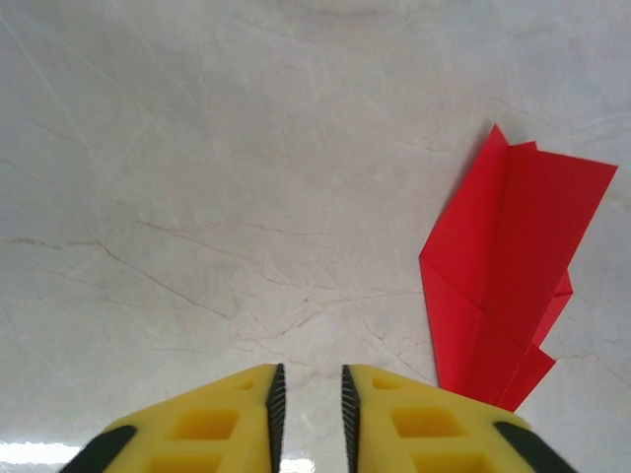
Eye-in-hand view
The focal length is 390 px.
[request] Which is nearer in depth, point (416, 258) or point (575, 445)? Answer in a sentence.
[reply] Of point (416, 258) and point (575, 445), the camera is closer to point (416, 258).
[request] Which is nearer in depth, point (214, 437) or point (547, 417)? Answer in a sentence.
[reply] Of point (214, 437) and point (547, 417), the camera is closer to point (214, 437).
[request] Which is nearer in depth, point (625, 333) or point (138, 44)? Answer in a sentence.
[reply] Of point (625, 333) and point (138, 44), the camera is closer to point (138, 44).
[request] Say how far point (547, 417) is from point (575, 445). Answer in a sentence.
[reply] As the crow flies, point (547, 417) to point (575, 445) is 4.2cm.
